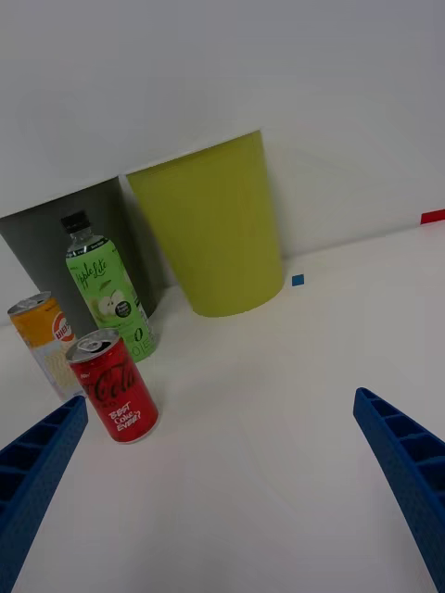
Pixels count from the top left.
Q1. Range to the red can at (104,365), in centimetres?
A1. 32cm.

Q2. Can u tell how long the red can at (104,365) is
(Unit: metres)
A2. 0.11m.

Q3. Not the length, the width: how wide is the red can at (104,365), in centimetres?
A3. 5cm.

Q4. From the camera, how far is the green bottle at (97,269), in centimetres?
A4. 44cm.

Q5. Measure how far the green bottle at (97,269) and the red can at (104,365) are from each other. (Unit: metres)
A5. 0.16m.

